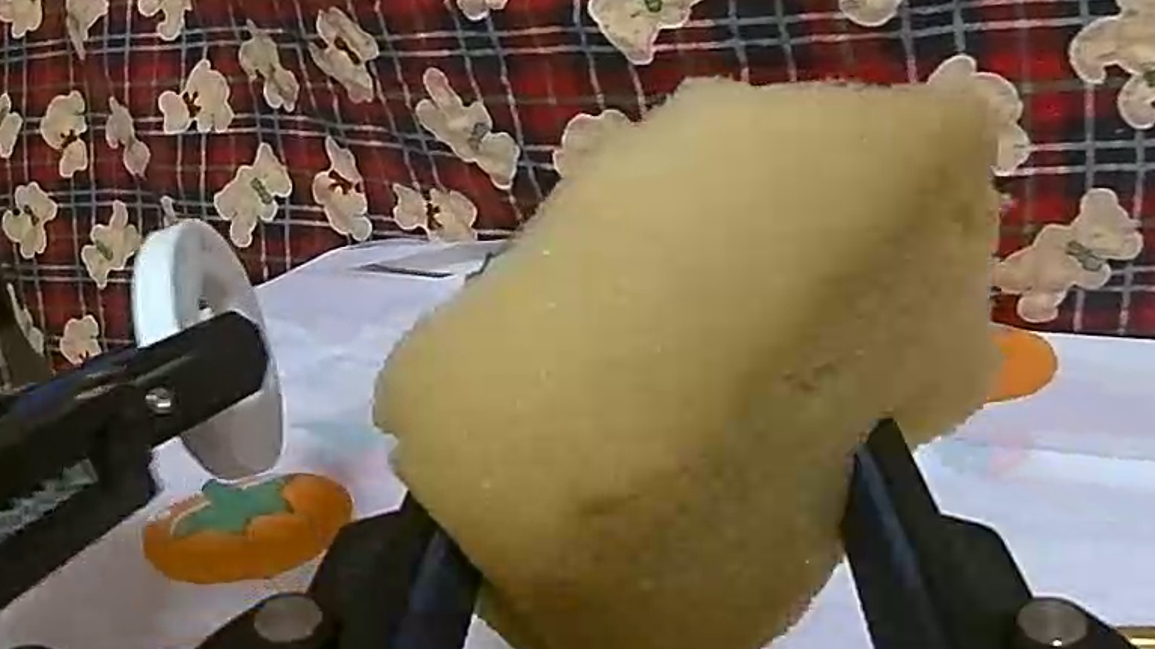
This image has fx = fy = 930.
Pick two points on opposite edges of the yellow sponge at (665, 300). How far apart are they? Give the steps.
Physical size ~ 4.9 cm
Edges: (555, 190), (846, 481)
Size in pixels = sqrt((846 - 555)**2 + (481 - 190)**2) = 412 px
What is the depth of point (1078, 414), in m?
0.369
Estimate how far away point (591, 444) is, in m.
0.090
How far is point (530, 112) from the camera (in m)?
0.524
